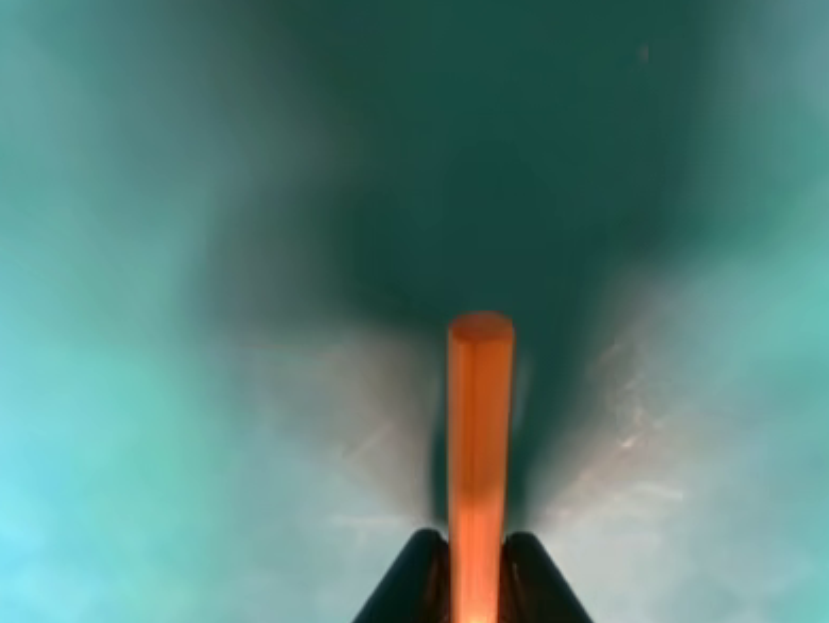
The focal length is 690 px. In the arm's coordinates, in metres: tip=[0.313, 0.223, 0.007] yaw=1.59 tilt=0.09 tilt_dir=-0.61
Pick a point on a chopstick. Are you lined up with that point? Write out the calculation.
Chopstick: pixel (479, 426)
Where the gripper would land: (470, 568)
Error right in the image ~ 0.000 m
Error up in the image ~ 0.024 m
Image right, in the arm's axes = (cos(yaw), sin(yaw)) = (cos(1.59), sin(1.59)) = (-0.019, 1.000)
Image up, in the arm's axes = (-sin(yaw), cos(yaw)) = (-1.000, -0.019)
Move = error right * image right + error up * image up = 0.000 * (-0.019, 1.000) + 0.024 * (-1.000, -0.019) = (-0.024, 0.000) m
Target = tip + move = (0.313, 0.223) + (-0.024, 0.000) = (0.289, 0.223) m
Distance to move = sqrt((-0.024)**2 + 0.000**2) = 0.024 m
Lined up (within 0.02 m)? 0.024 >= 0.02, so no
